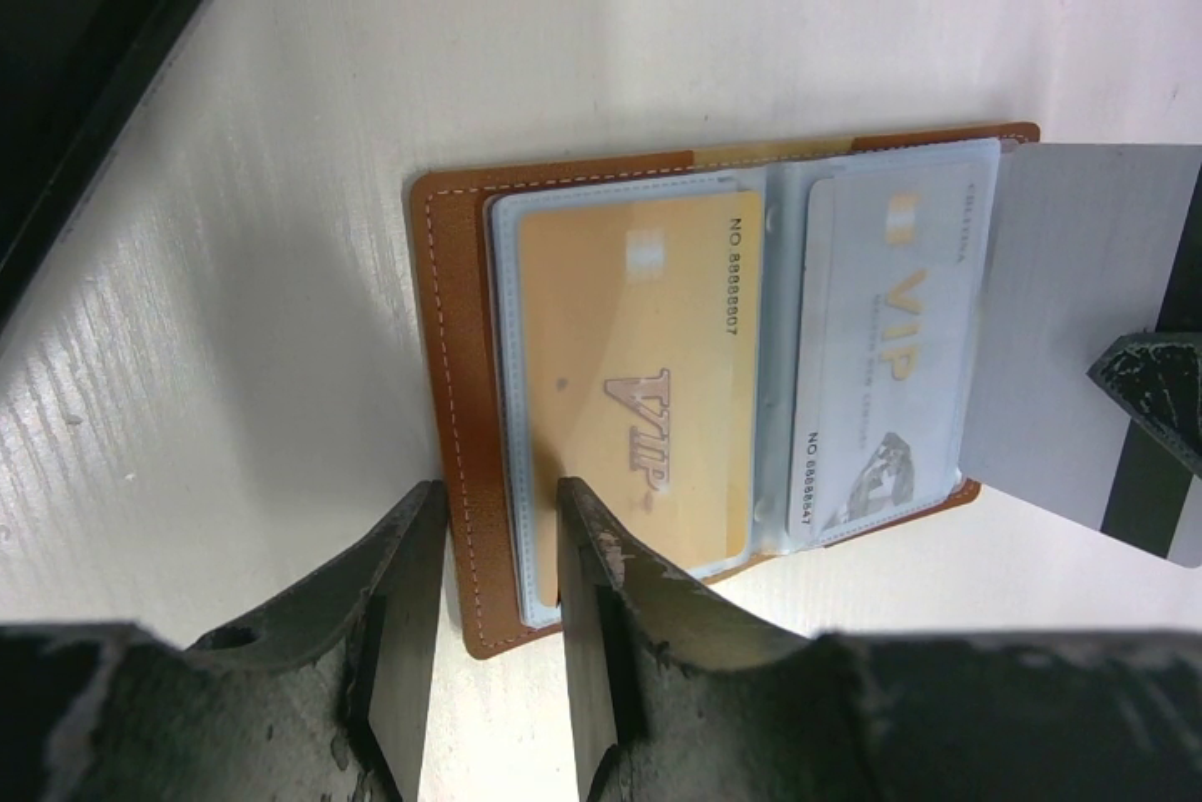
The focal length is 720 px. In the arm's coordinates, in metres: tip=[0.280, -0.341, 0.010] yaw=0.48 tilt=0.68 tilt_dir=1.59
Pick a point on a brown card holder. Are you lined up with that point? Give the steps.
Brown card holder: at (451, 192)
Going straight down, the gripper lands at: (496, 493)
Offset right in the picture ≈ -0.008 m
Offset up in the picture ≈ 0.059 m
Picture right, in the arm's axes = (cos(yaw), sin(yaw)) = (cos(0.48), sin(0.48)) = (0.887, 0.462)
Picture up, in the arm's axes = (-sin(yaw), cos(yaw)) = (-0.462, 0.887)
Move = offset right × picture right + offset up × picture up = -0.008 × (0.887, 0.462) + 0.059 × (-0.462, 0.887) = (-0.034, 0.049) m
Goal = tip + move = (0.280, -0.341) + (-0.034, 0.049) = (0.246, -0.292) m
Length of the move = √((-0.034)² + 0.049²) = 0.060 m
Lined up (within 0.02 m)? 0.060 ≥ 0.02, so no
